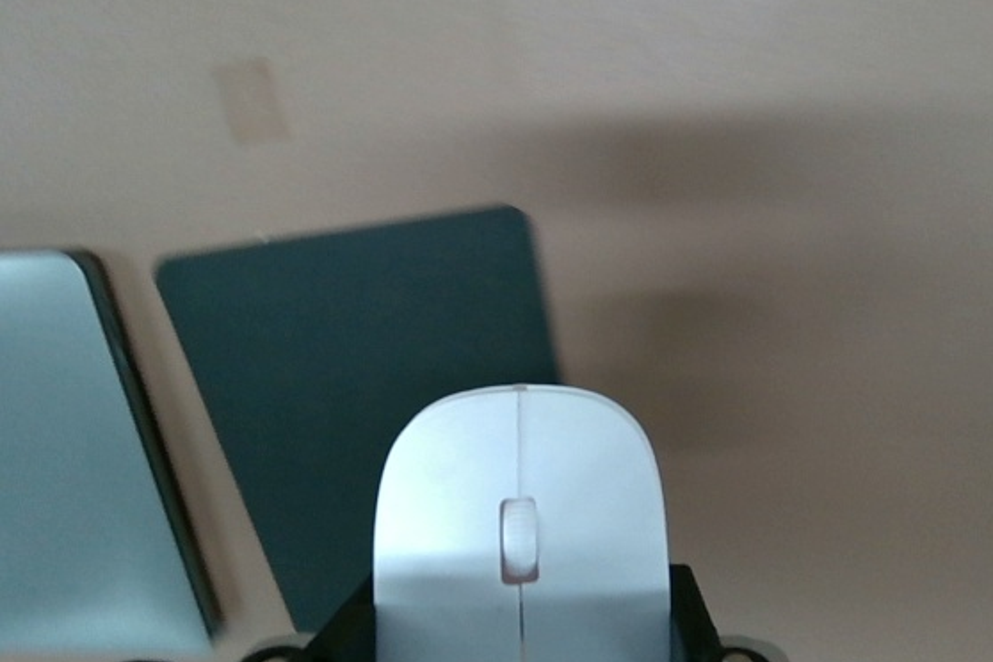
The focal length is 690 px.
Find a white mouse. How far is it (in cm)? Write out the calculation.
Location: (520, 566)
Opposite edges: (374, 572), (666, 569)
Apparent size = sqrt((666 - 374)**2 + (572 - 569)**2) = 292 px
Real size ~ 5.8 cm
Distance from the camera = focal length * real size / apparent size = 690 * 5.8 / 292 = 13.7 cm
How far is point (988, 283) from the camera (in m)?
0.25
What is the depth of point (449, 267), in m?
0.27
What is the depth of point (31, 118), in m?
0.27
